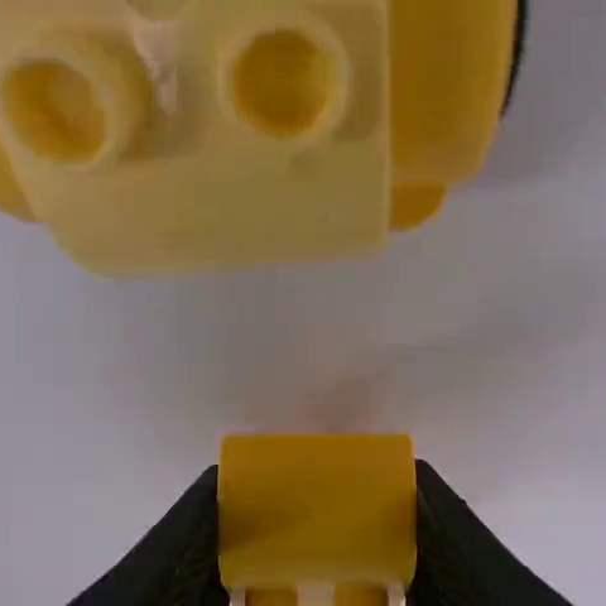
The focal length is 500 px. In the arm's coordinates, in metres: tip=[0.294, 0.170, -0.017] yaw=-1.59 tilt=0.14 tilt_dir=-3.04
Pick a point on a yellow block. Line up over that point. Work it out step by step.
Yellow block: pixel (317, 486)
Where the gripper would land: (320, 490)
Offset right in the picture ≈ 0.000 m
Offset up in the picture ≈ 0.015 m
Picture right, in the arm's axes = (cos(yaw), sin(yaw)) = (cos(-1.59), sin(-1.59)) = (-0.019, -1.000)
Picture up, in the arm's axes = (-sin(yaw), cos(yaw)) = (1.000, -0.019)
Move = offset right * picture right + offset up * picture up = 0.000 * (-0.019, -1.000) + 0.015 * (1.000, -0.019) = (0.015, 0.000) m
Target = tip + move = (0.294, 0.170) + (0.015, 0.000) = (0.309, 0.170) m
Distance to move = sqrt(0.015^2 + 0.000^2) = 0.015 m
Lined up already (within 0.02 m)? 0.015 < 0.02, so yes
